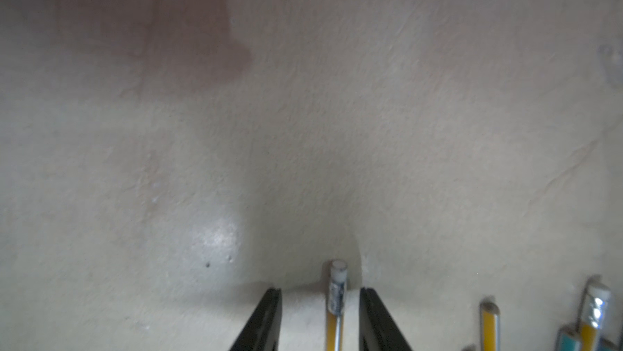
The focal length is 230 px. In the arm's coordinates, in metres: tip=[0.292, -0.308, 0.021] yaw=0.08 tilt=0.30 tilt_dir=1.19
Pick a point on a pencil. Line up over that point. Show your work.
Pencil: pixel (489, 308)
Going straight down, the gripper lands at: (323, 293)
Offset right in the picture ≈ 0.077 m
Offset up in the picture ≈ -0.012 m
Picture right, in the arm's axes = (cos(yaw), sin(yaw)) = (cos(0.08), sin(0.08)) = (0.997, 0.080)
Picture up, in the arm's axes = (-sin(yaw), cos(yaw)) = (-0.080, 0.997)
Move = offset right × picture right + offset up × picture up = 0.077 × (0.997, 0.080) + (-0.012) × (-0.080, 0.997) = (0.078, -0.006) m
Target = tip + move = (0.292, -0.308) + (0.078, -0.006) = (0.370, -0.314) m
Length of the move = √(0.078² + (-0.006)²) = 0.078 m
Lined up before moving (within 0.02 m)? 0.078 ≥ 0.02, so no
